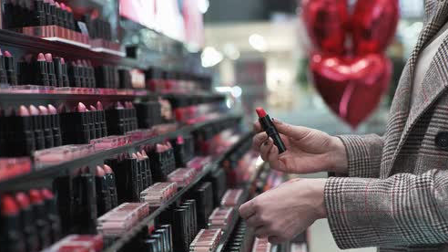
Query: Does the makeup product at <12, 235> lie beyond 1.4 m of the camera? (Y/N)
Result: N.
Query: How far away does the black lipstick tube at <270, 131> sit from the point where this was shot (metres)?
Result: 1.40
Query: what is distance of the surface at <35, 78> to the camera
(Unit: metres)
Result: 1.26
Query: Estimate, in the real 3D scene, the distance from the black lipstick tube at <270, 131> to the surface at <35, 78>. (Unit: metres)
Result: 0.35
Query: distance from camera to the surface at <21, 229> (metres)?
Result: 0.99
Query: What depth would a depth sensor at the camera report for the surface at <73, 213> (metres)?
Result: 1.17
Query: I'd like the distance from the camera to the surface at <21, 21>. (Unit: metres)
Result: 1.26
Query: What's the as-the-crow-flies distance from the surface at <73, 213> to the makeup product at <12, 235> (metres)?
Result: 0.21
